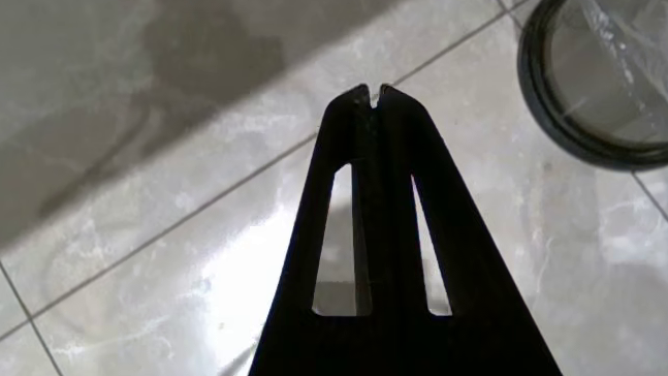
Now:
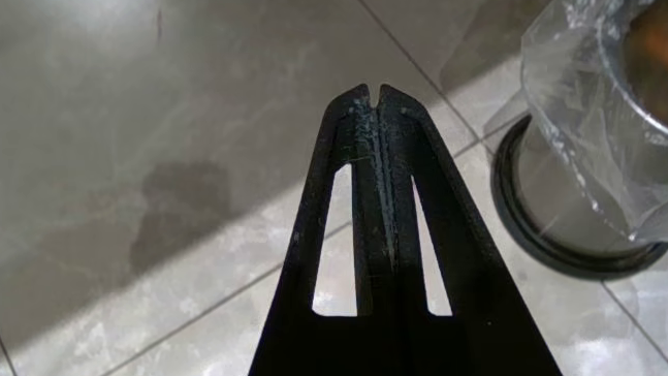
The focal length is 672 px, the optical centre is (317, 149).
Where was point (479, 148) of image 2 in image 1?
[506, 20]
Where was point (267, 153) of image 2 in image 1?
[266, 28]
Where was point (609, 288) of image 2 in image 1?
[641, 180]
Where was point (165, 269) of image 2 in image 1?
[157, 161]
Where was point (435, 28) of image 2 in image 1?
out of view
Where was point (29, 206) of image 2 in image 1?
[3, 92]
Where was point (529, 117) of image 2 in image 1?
out of view
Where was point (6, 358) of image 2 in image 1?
out of view
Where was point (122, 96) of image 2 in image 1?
out of view
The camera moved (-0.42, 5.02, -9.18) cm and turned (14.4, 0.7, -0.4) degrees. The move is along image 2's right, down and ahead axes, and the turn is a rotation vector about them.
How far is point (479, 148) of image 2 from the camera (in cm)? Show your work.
Same point in image 1: (506, 20)
Lens distortion: small
With the camera's turn undone = (506, 20) rotated by (-14.4, -0.7, 0.4) degrees = (495, 192)
Shift in y = 192 - 148 = 44 px
Pixels from centre = 192 - 149 = 43 px
Depth = (focal length * move down - pixels from centre * move ahead) / shift = (672 * 5.02 - 43 * (-9.18)) / 44 = (3373.44 - (-394.74)) / 44 = 3768.18 / 44 = 85.6 cm
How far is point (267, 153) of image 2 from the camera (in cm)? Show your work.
Same point in image 1: (266, 28)
Lens distortion: small
With the camera's turn undone = (266, 28) rotated by (-14.4, -0.7, 0.4) degrees = (259, 198)
Shift in y = 198 - 153 = 45 px
Pixels from centre = 198 - 149 = 49 px
Depth = (focal length * move down - pixels from centre * move ahead) / shift = (672 * 5.02 - 49 * (-9.18)) / 45 = (3373.44 - (-449.82)) / 45 = 3823.26 / 45 = 85.0 cm
